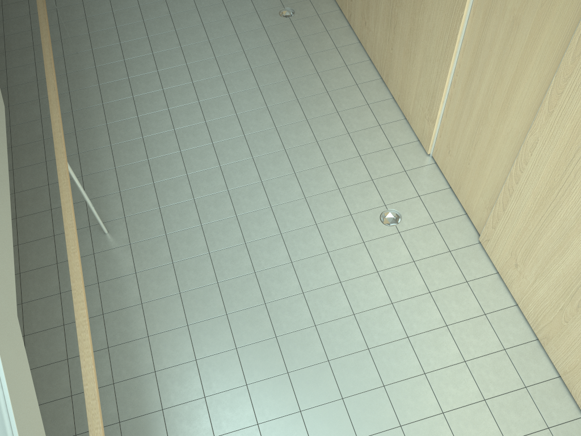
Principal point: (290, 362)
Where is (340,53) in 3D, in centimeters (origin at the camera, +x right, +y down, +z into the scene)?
(54, -335, 522)

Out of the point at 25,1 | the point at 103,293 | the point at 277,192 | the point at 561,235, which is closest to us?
the point at 561,235

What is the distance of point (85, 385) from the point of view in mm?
2733

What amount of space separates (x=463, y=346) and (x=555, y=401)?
0.74 m

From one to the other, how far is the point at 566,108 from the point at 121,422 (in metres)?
3.48

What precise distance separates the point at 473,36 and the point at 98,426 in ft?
11.9

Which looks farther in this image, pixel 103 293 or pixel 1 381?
pixel 103 293

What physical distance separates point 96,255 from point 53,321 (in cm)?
70

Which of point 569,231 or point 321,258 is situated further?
point 321,258

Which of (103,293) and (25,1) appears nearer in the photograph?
(103,293)

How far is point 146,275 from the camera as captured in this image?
4.09 metres

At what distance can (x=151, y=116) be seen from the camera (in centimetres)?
494

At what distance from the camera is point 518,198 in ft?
11.1

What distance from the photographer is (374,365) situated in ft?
11.9

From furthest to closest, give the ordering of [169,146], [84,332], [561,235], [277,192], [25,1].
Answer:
[25,1], [169,146], [277,192], [561,235], [84,332]

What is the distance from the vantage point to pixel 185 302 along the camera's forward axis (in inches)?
156

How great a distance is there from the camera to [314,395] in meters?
3.55

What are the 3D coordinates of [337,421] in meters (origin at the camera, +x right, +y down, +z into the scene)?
(0.34, 0.42, 3.46)

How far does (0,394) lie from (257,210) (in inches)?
115

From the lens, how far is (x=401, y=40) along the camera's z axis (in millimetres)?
4369

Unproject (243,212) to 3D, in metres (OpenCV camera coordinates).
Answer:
(-0.42, -1.35, 4.33)

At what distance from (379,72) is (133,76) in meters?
2.64

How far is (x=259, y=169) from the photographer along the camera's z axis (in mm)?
4547
